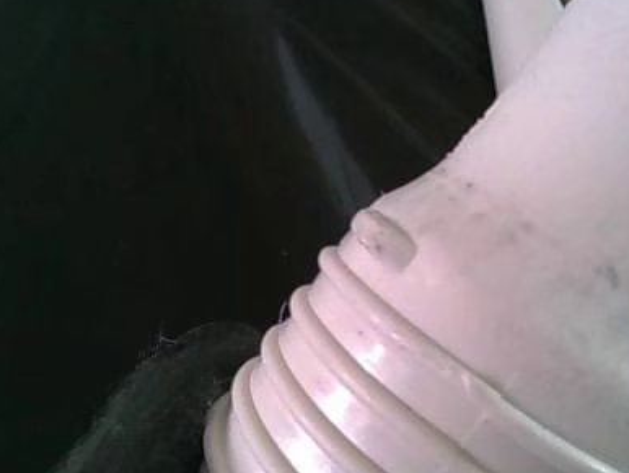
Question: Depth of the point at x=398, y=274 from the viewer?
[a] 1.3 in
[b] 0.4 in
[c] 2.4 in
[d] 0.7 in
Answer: [c] 2.4 in

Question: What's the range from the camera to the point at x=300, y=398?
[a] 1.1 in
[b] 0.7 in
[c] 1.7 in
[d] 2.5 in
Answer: [d] 2.5 in

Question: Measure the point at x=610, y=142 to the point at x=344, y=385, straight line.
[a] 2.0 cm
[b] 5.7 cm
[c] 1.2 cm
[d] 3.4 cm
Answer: [d] 3.4 cm

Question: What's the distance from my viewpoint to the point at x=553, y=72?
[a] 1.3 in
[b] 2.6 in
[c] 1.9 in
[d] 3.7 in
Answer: [b] 2.6 in

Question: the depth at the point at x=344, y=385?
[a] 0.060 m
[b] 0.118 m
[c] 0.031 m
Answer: [a] 0.060 m

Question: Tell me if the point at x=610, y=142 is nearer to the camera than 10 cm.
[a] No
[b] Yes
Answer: [b] Yes

